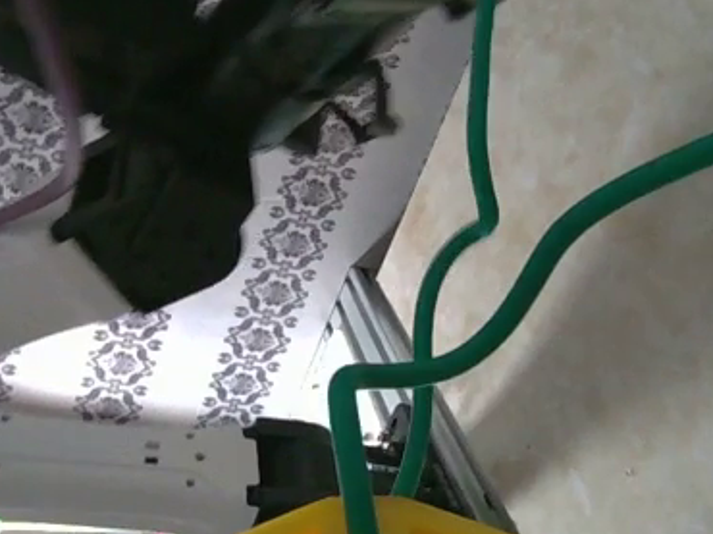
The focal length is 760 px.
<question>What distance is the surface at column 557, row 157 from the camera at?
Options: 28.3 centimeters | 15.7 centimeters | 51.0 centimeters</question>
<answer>51.0 centimeters</answer>
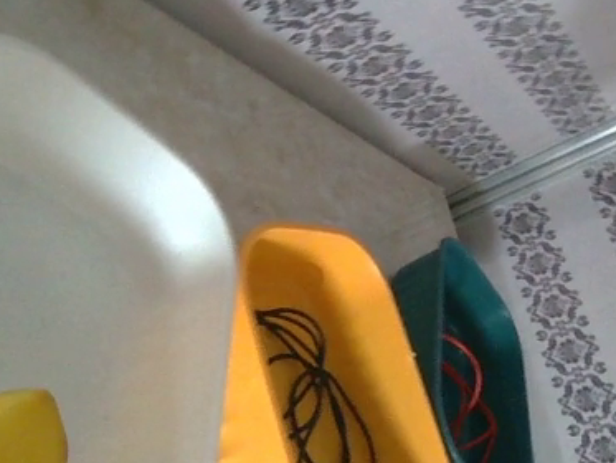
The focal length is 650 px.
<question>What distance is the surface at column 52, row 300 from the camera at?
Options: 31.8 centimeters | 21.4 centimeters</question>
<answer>31.8 centimeters</answer>
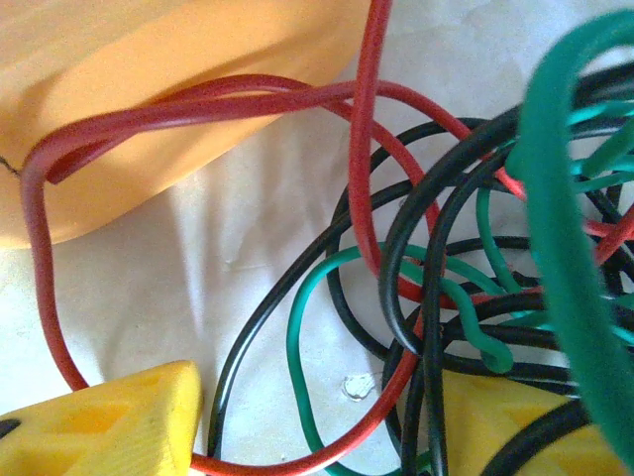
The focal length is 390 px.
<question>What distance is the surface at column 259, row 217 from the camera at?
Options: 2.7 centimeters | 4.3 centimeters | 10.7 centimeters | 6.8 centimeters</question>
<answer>10.7 centimeters</answer>
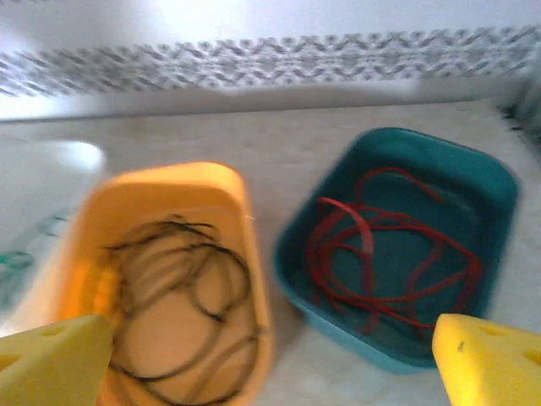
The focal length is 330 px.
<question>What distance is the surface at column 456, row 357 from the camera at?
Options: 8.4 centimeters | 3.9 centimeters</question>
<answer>8.4 centimeters</answer>
